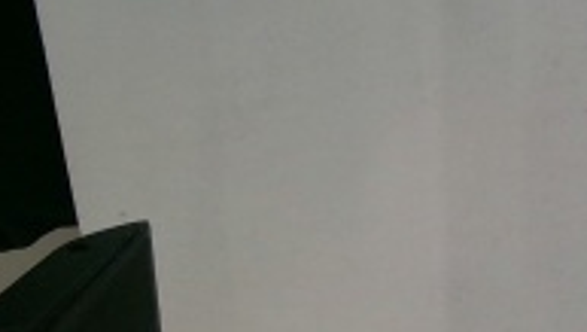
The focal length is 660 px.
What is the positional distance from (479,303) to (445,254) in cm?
2.3

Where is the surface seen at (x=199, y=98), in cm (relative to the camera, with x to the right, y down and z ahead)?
(-3.4, -2.5, 25.6)

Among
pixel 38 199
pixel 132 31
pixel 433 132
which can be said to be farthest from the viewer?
pixel 38 199

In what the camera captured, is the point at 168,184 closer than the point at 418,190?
No

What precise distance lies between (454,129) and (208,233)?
103 millimetres

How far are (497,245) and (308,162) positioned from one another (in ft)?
0.253

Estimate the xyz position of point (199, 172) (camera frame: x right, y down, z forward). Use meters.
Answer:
(-0.035, 0.003, 0.261)

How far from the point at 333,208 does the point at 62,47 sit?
0.390 ft

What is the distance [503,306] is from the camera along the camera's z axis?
0.242 metres

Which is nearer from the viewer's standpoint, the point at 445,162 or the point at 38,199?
the point at 445,162

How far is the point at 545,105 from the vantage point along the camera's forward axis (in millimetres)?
228

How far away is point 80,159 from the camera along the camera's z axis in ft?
0.890

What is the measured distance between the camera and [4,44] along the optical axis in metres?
0.375

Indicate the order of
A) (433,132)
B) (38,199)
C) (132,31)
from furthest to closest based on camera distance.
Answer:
(38,199) → (132,31) → (433,132)

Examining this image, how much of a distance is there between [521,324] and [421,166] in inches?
2.85

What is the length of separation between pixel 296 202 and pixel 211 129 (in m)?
0.042

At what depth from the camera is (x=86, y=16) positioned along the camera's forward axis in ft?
0.858

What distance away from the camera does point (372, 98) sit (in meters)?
0.241

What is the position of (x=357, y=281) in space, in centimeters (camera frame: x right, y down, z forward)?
(2.5, 4.5, 25.3)

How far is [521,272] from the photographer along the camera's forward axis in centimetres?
23.8

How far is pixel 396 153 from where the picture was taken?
242 millimetres

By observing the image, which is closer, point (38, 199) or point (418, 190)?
point (418, 190)

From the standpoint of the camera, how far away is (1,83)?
0.381 m
